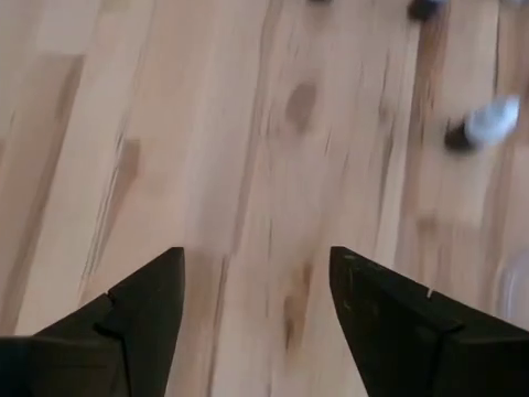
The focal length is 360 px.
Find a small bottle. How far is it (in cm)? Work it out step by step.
Pixel: (489, 122)
Edges: (475, 110), (495, 143)
Size in the image = sqrt((495 - 475)^2 + (143 - 110)^2) = 39 px
True size: about 2.0 cm
Depth = focal length * true size / size in the image = 360 * 2.0 / 39 = 18.5 cm
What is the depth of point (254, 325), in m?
0.216
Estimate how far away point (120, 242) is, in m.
0.237
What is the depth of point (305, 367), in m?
0.208
